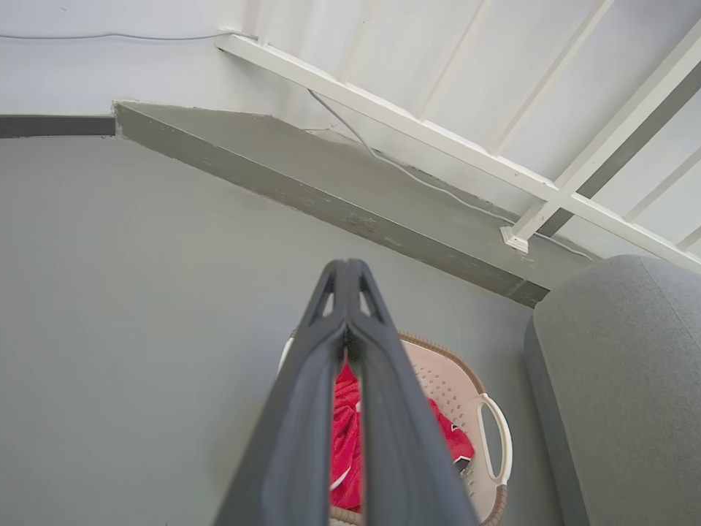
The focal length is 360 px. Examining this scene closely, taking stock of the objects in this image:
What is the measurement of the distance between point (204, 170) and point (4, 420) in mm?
568

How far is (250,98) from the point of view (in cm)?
87.1

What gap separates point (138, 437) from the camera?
416mm

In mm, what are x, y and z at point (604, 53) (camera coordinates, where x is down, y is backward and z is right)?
(-455, -759, 554)

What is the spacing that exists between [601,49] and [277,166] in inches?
29.36

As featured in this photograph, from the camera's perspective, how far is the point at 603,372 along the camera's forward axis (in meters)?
0.53

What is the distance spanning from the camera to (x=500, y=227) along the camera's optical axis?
1012mm

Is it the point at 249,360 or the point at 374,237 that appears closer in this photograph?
the point at 249,360

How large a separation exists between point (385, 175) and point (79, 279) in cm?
72.6

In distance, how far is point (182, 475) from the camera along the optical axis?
41.0 centimetres

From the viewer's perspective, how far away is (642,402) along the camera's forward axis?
1.526ft

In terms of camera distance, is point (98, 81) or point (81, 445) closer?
point (81, 445)

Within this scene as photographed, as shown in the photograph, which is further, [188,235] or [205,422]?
[188,235]

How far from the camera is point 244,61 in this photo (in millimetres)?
781

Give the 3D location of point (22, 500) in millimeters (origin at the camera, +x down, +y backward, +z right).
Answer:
(245, -334, -336)

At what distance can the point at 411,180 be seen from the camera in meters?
1.00

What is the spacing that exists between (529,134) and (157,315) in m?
0.92

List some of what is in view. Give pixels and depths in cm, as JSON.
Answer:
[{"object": "basket", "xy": [450, 380], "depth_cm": 53.1}]
